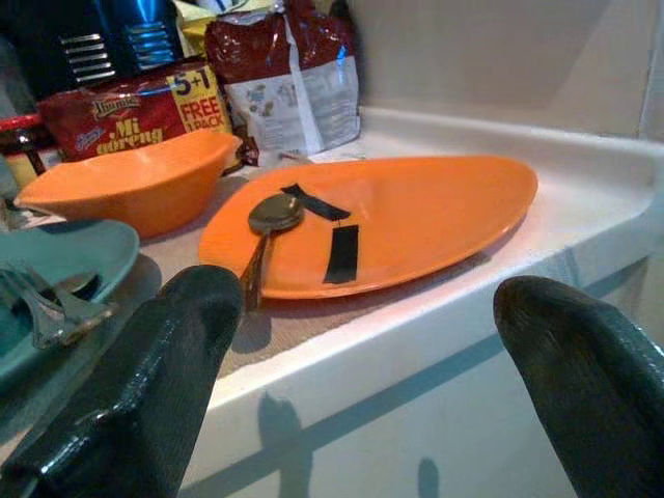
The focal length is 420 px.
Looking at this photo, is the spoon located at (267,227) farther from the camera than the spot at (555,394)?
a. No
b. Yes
b. Yes
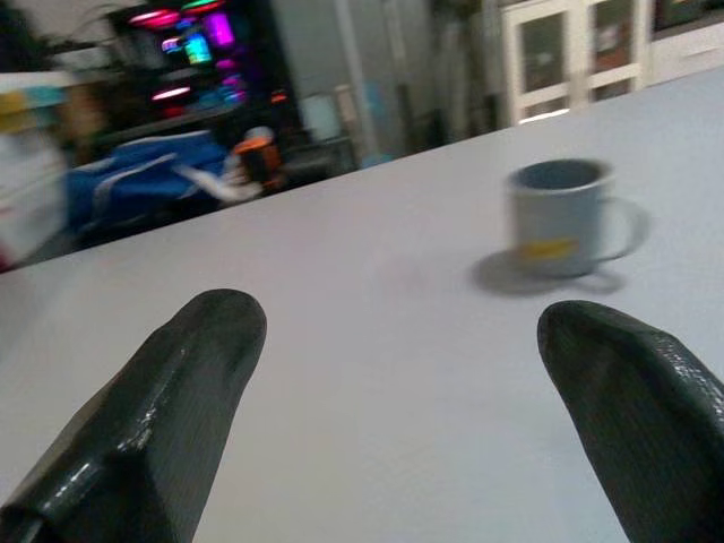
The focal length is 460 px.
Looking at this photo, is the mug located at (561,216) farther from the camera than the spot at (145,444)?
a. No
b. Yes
b. Yes
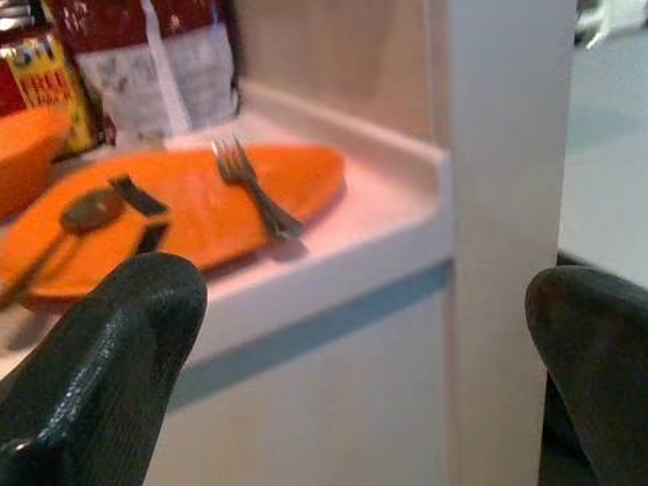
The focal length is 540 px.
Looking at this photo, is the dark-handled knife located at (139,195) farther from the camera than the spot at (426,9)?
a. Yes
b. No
a. Yes
